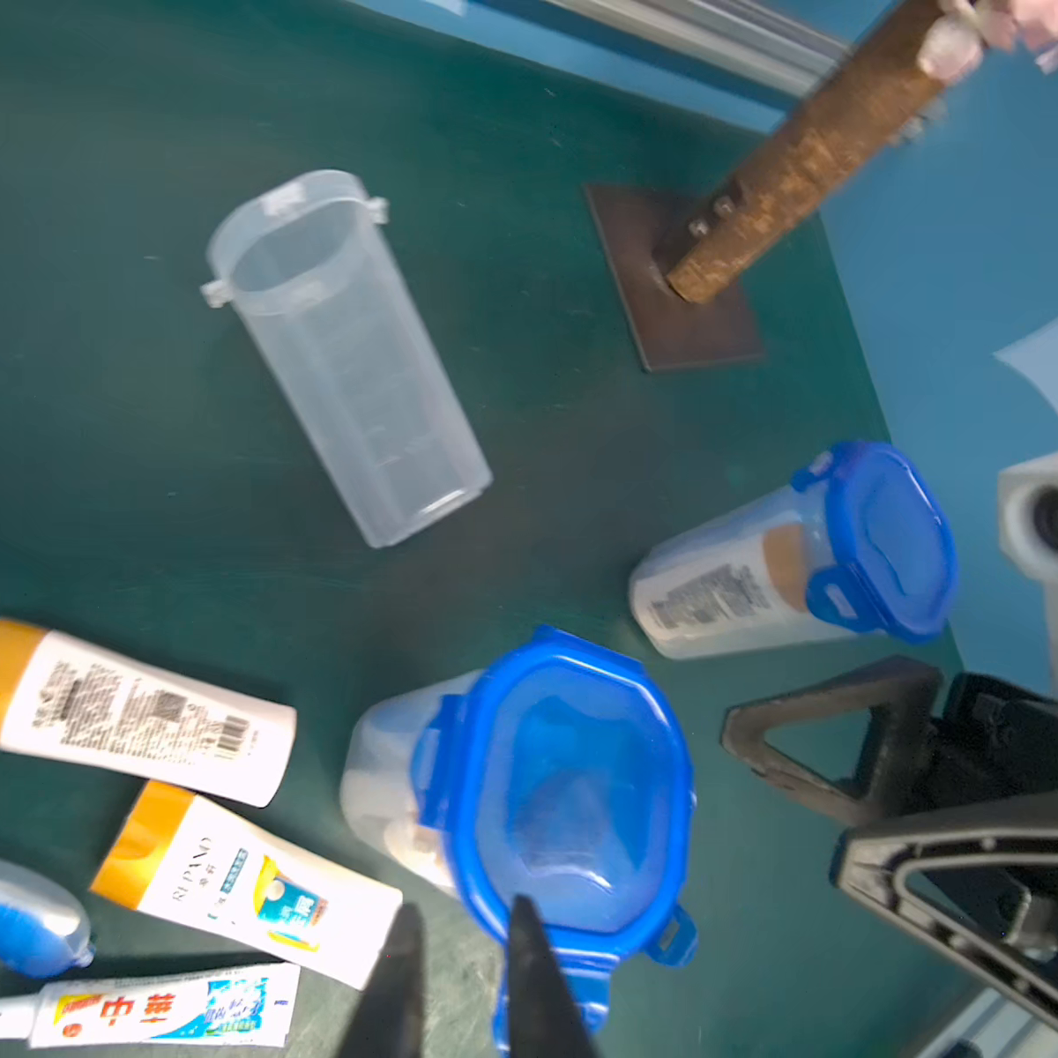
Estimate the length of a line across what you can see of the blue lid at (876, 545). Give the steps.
Physical size ≈ 7.8 cm
Edge pixels: (864, 441), (887, 632)
Size in pixels = √((887 - 864)² + (632 - 441)²) = 192 px
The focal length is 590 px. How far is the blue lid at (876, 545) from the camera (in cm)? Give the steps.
Distance from the camera = focal length × physical size / size in pixels = 590 × 7.8 / 192 = 24.0 cm
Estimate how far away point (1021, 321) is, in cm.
48.7
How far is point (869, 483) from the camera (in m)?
0.259
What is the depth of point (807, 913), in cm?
38.9
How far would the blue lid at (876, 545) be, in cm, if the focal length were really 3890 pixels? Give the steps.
Distance from the camera = focal length × physical size / size in pixels = 3890 × 7.8 / 192 = 158.0 cm
